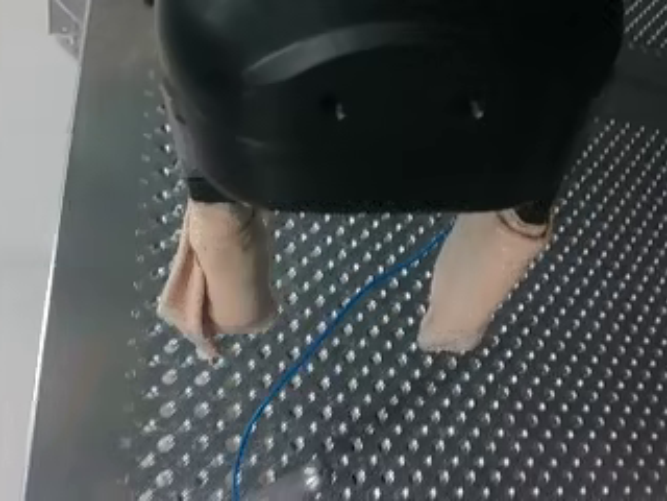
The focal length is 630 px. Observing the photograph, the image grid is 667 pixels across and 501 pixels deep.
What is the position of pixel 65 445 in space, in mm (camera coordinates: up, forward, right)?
(-108, 347, -149)

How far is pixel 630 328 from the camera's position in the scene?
1.765ft

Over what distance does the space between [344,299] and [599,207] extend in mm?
285

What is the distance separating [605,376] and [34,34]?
0.508m

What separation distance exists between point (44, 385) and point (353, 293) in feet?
0.687

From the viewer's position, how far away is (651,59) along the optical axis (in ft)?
2.417

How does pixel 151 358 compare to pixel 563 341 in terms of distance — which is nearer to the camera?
pixel 151 358

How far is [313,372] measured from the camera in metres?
0.417

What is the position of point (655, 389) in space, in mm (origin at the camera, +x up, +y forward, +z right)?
(-112, 517, 260)

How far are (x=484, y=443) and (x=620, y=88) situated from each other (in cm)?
44.0

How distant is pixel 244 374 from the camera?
1.314 feet

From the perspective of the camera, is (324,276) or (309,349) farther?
(324,276)

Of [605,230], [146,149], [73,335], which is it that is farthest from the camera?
[605,230]

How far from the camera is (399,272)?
47.8cm

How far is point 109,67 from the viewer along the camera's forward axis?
0.470 metres

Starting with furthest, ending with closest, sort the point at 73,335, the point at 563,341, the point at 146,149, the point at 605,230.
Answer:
the point at 605,230, the point at 563,341, the point at 146,149, the point at 73,335

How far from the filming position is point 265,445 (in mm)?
385

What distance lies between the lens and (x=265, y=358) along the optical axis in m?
0.411

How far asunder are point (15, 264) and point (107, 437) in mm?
120

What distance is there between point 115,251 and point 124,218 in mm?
25

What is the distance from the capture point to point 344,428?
408 millimetres

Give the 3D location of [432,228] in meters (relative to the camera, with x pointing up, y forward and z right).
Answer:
(0.017, 0.510, 0.079)
